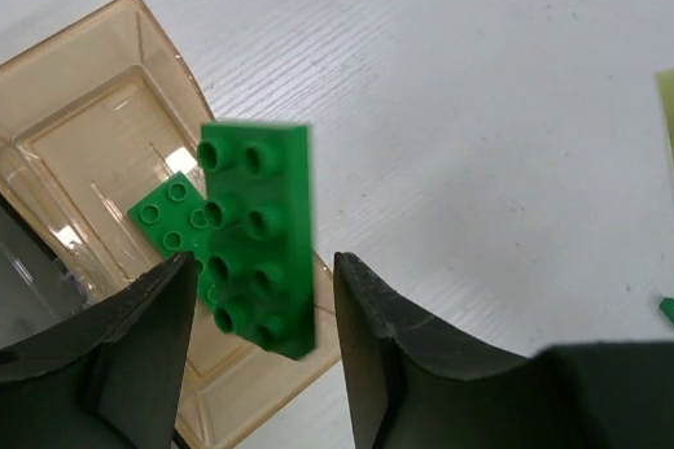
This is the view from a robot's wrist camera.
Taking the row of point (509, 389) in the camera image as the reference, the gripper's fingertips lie above it.
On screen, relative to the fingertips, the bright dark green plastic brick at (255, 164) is higher.
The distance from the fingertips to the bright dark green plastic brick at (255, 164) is 33 mm.
